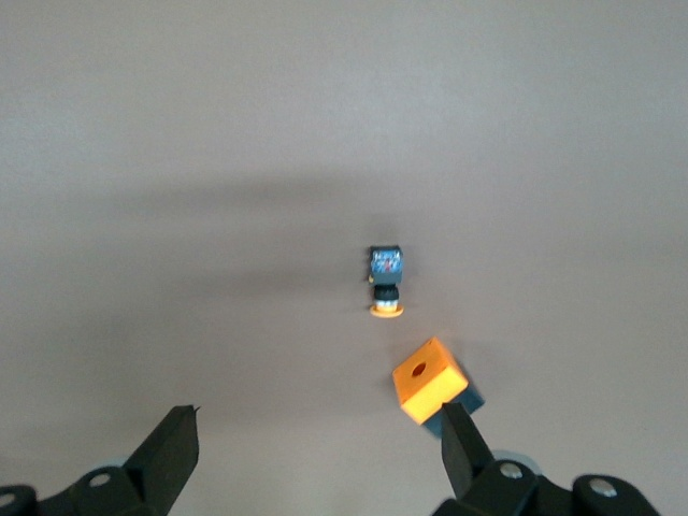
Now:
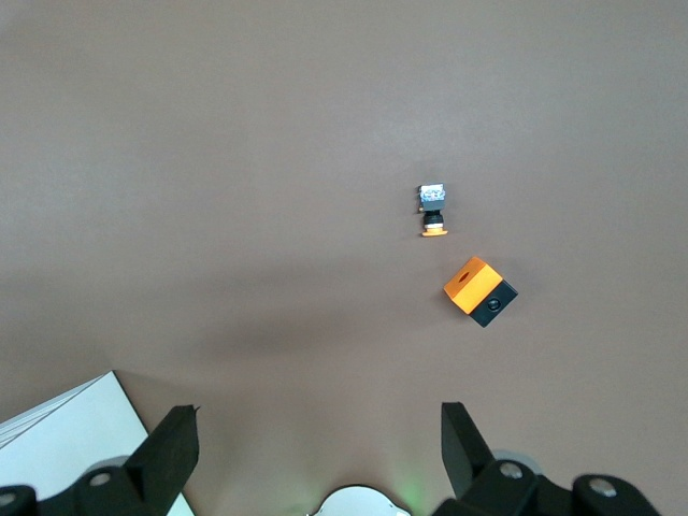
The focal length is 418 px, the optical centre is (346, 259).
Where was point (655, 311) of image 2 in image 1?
[638, 408]
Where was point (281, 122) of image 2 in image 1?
[184, 146]
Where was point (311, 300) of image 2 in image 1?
[223, 378]
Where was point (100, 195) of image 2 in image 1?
out of view
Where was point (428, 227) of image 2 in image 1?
[379, 304]
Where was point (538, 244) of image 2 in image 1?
[513, 327]
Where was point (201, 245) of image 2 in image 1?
[73, 303]
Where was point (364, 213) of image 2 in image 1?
[297, 276]
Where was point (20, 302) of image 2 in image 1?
out of view
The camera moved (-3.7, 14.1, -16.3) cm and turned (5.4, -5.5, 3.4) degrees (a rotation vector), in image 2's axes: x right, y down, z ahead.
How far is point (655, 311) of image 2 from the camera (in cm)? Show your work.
Same point in image 1: (638, 408)
Lens distortion: small
With the camera's turn undone = (638, 408) rotated by (-5.4, 5.5, -3.4) degrees = (727, 447)
Parallax in y = 447 - 311 = 136 px
Pixels from centre = 447 - 259 = 188 px
Depth = (focal length * move down - pixels from centre * move ahead) / parallax = (418 * 14.1 - 188 * (-16.3)) / 136 = (5893.8 - (-3064.4)) / 136 = 8958.2 / 136 = 65.9 cm
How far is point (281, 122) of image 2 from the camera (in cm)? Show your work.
Same point in image 1: (184, 146)
Lens distortion: small
With the camera's turn undone = (184, 146) rotated by (-5.4, 5.5, -3.4) degrees = (226, 198)
Parallax in y = 198 - 122 = 76 px
Pixels from centre = 198 - 259 = -61 px
Depth = (focal length * move down - pixels from centre * move ahead) / parallax = (418 * 14.1 - (-61) * (-16.3)) / 76 = (5893.8 - 994.3) / 76 = 4899.5 / 76 = 64.5 cm
